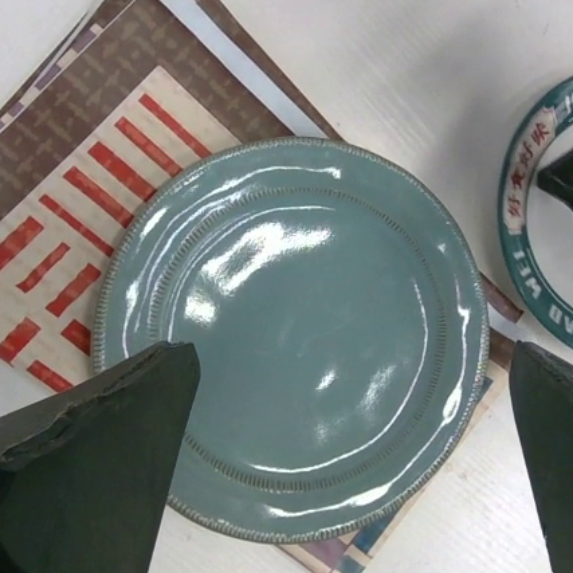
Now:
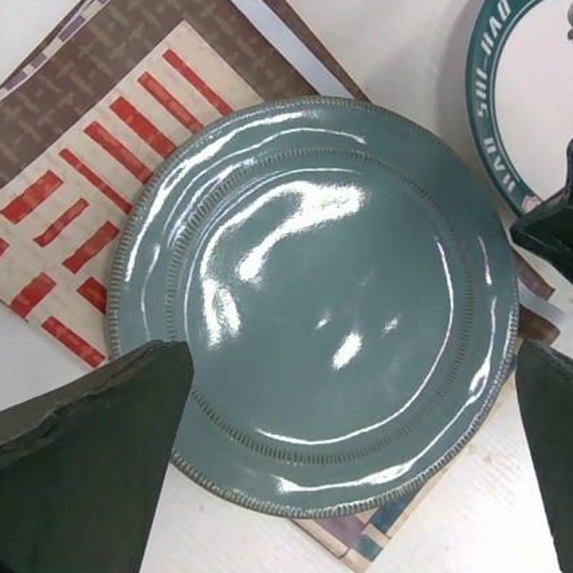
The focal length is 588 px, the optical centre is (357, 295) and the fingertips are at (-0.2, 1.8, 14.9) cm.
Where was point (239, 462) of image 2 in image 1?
[224, 492]
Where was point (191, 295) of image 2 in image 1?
[173, 334]
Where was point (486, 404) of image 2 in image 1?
[460, 426]
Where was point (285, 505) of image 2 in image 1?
[269, 532]
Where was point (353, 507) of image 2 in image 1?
[336, 531]
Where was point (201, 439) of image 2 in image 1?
[188, 472]
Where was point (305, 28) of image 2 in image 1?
[277, 71]
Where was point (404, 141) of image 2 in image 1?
[378, 178]
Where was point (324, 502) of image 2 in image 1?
[307, 527]
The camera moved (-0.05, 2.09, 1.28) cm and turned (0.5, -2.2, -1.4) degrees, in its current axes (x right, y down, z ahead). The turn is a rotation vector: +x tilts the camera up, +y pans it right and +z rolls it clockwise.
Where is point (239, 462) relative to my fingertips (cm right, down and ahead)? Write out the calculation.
In image 1: (224, 492)
Lens distortion: small
Corrected for the turn = (224, 492) rotated by (-0.5, 2.2, 1.4) degrees = (242, 493)
Disparity in y = 493 - 462 = 31 px
Pixels from centre = 493 - 295 = 198 px
Depth = (focal length * move down - pixels from centre * move ahead) / disparity = (588 * 2.09 - 198 * 1.28) / 31 = (1228.92 - 253.44) / 31 = 975.48 / 31 = 31.5 cm
Right of the camera = (x - centre x) * depth / focal length = (239 - 357) * 31.5 / 588 = -6.3 cm
Down from the camera = (y - centre y) * depth / focal length = (462 - 295) * 31.5 / 588 = 8.9 cm
From the fingertips = (right, down, depth) - fingertips = (-6.3, 8.9, 31.5) - (-0.2, 1.8, 14.9) = (-6.1, 7.1, 16.6) cm
Would closing now pinch that exact spot? no
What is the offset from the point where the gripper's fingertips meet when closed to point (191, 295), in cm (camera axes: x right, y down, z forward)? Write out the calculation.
In image 1: (173, 334)
Lens distortion: small
Corrected for the turn = (173, 334) rotated by (-0.5, 2.2, 1.4) degrees = (196, 335)
Disparity in y = 335 - 295 = 40 px
Pixels from centre = 335 - 295 = 40 px
Depth = (focal length * move down - pixels from centre * move ahead) / disparity = (588 * 2.09 - 40 * 1.28) / 40 = (1228.92 - 51.2) / 40 = 1177.72 / 40 = 29.4 cm
Right of the camera = (x - centre x) * depth / focal length = (191 - 357) * 29.4 / 588 = -8.3 cm
Down from the camera = (y - centre y) * depth / focal length = (295 - 295) * 29.4 / 588 = 0.0 cm
From the fingertips = (right, down, depth) - fingertips = (-8.3, 0.0, 29.4) - (-0.2, 1.8, 14.9) = (-8.1, -1.8, 14.5) cm
Would closing now pinch that exact spot? no
